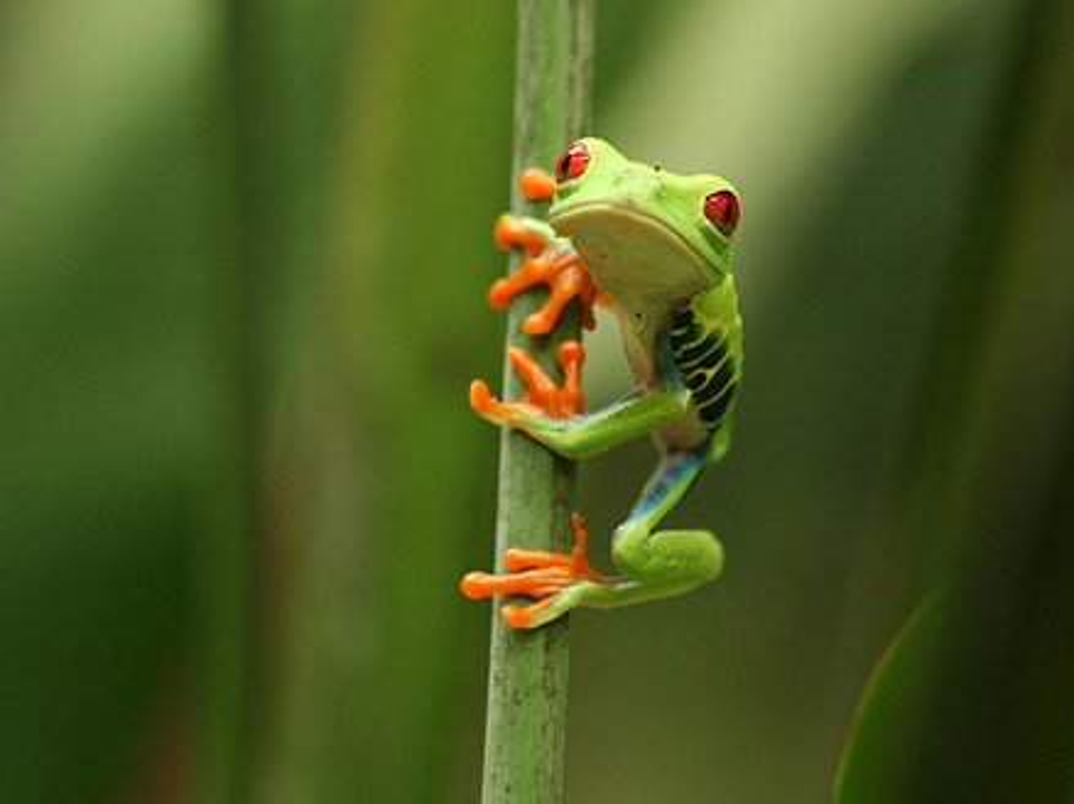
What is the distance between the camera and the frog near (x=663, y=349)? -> 11.9 in
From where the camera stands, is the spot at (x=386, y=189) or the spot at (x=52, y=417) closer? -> the spot at (x=386, y=189)
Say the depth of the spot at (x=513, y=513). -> 9.5 in
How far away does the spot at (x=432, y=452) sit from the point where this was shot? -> 9.6 in
